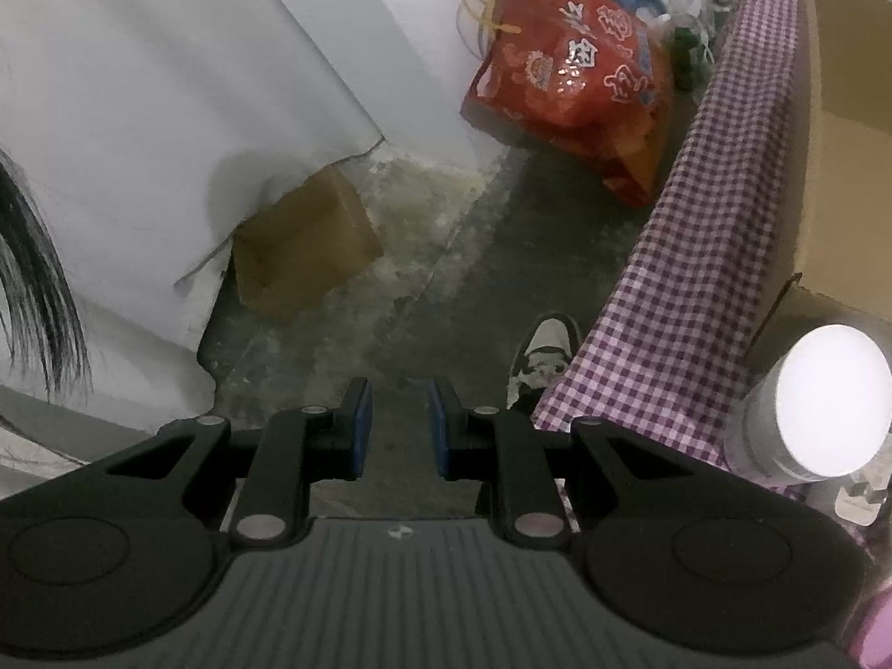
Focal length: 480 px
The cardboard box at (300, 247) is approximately 33 cm in width.
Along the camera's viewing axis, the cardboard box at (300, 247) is 103 cm out.
